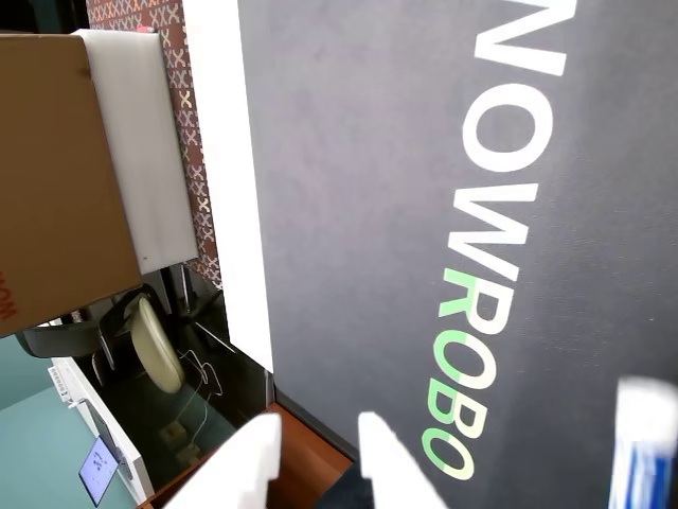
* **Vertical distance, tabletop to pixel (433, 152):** 0.0 centimetres
